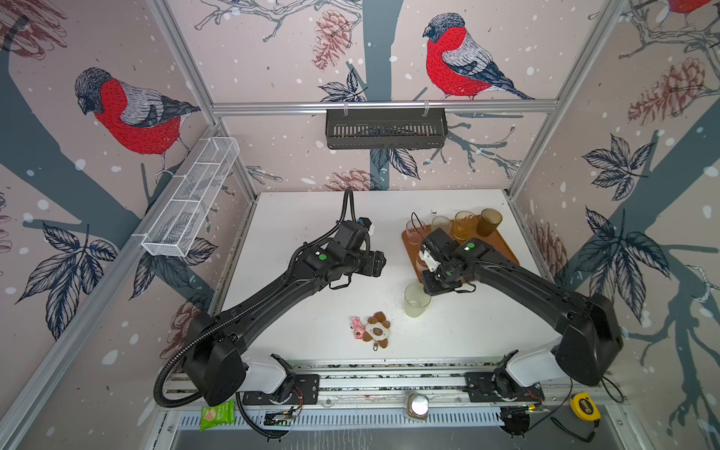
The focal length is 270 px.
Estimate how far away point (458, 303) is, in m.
0.908
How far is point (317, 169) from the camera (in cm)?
118.0
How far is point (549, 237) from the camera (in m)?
1.016
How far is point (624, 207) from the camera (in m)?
0.703
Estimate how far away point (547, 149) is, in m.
1.031
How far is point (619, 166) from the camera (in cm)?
71.3
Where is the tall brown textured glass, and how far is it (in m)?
(490, 218), 1.060 m
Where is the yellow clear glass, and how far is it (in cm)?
(463, 219), 105.9 cm
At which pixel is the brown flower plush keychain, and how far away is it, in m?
(377, 330), 0.817 m
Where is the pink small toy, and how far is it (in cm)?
(359, 329), 81.3 cm
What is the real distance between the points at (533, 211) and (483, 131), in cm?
39.2
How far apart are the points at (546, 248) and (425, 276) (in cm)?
61.3
